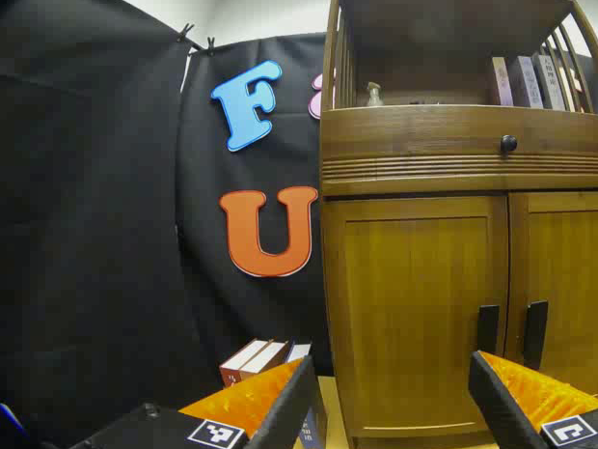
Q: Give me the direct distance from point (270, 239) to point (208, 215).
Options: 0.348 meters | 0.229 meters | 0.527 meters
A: 0.229 meters
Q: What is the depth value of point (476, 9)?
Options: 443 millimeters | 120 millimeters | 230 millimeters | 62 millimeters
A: 443 millimeters
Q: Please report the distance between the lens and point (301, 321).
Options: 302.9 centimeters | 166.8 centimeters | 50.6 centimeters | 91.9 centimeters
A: 91.9 centimeters
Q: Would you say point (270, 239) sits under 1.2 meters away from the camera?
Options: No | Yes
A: Yes
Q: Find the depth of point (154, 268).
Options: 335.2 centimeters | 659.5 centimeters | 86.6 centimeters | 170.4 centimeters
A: 86.6 centimeters
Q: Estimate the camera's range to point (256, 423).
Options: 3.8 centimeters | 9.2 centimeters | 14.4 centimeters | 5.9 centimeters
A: 9.2 centimeters
